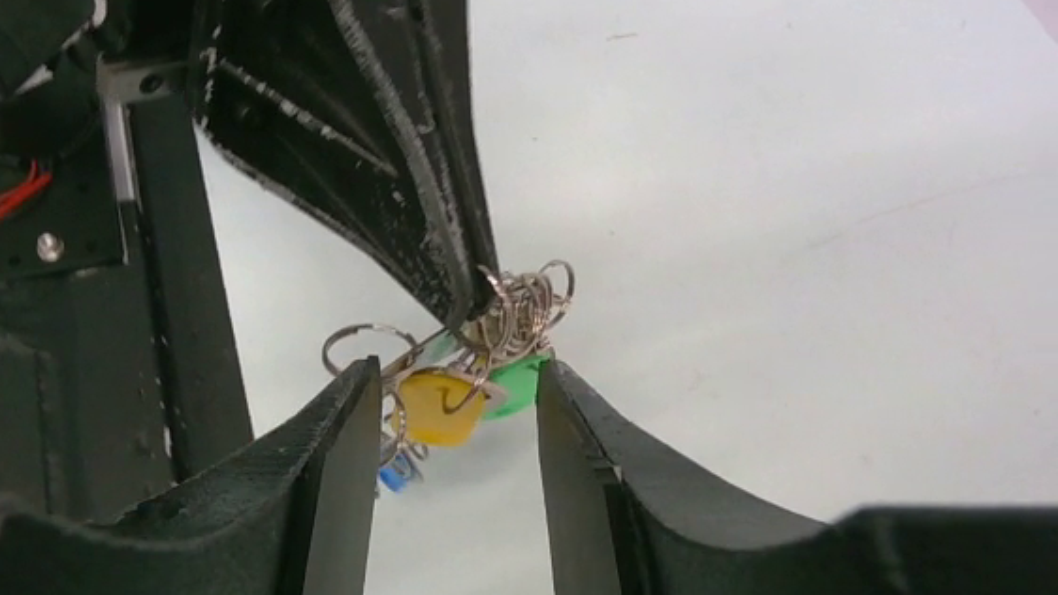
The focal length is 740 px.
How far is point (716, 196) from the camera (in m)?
0.500
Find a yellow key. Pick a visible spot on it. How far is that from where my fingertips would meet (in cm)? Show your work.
Where the fingertips would meet: pixel (458, 376), depth ~ 14.9 cm
Yellow key: pixel (428, 392), depth ~ 18.4 cm
Forward = object depth - fingertip depth = 18.4 - 14.9 = 3.5 cm
Right of the fingertips ~ -0.8 cm
Down from the fingertips ~ 0.8 cm
Straight-line distance = sqrt(forward**2 + right**2 + down**2) = sqrt(3.5**2 + (-0.8)**2 + 0.8**2) = 3.7 cm
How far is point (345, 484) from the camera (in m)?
0.106
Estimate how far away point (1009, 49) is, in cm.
60.2
